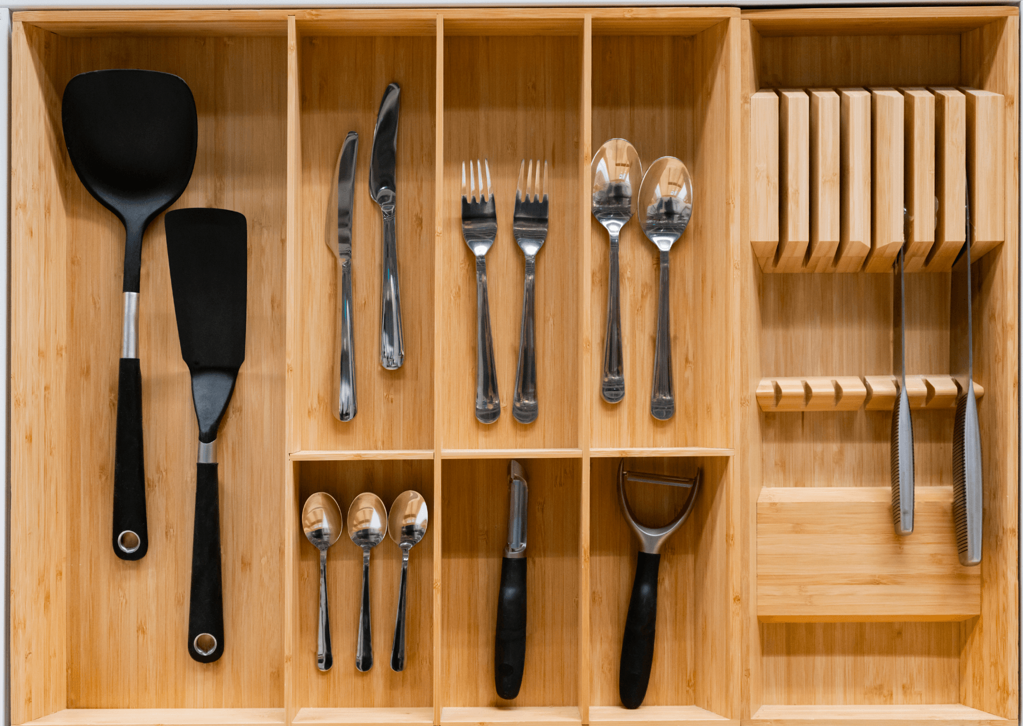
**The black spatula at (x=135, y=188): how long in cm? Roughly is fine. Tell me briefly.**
I'd put the black spatula at (x=135, y=188) at 36 centimeters.

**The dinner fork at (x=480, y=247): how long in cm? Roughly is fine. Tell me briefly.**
I'd put the dinner fork at (x=480, y=247) at 20 centimeters.

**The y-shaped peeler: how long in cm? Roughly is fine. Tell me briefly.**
I'd put the y-shaped peeler at 17 centimeters.

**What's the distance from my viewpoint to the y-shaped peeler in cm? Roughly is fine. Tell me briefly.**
65 centimeters or so.

